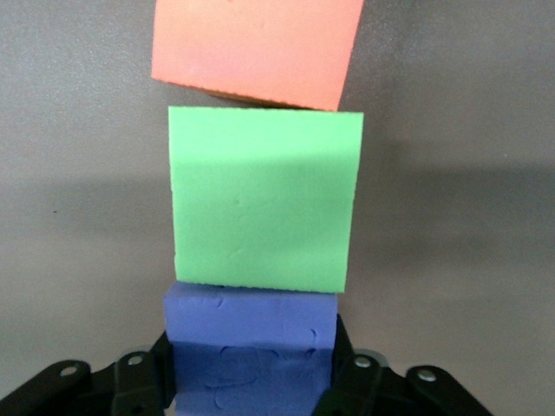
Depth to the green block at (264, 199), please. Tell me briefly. 4.4 inches.
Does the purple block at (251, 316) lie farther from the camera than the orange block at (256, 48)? yes
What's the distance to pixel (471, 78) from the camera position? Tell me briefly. Somewhere near 5.9 inches.
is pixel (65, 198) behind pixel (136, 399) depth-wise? yes
